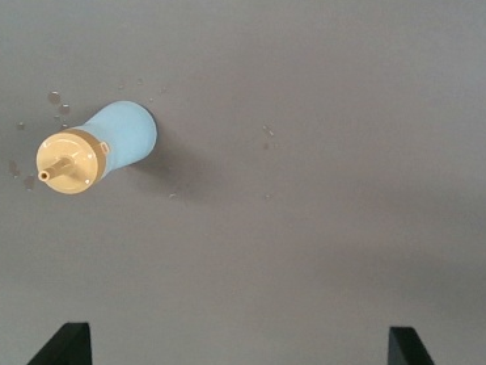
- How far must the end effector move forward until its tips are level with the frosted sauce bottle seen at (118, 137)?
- 0.318 m
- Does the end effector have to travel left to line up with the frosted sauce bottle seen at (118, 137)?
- yes
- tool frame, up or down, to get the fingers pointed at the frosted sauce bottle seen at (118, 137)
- up
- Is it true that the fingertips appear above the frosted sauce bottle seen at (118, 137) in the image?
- no
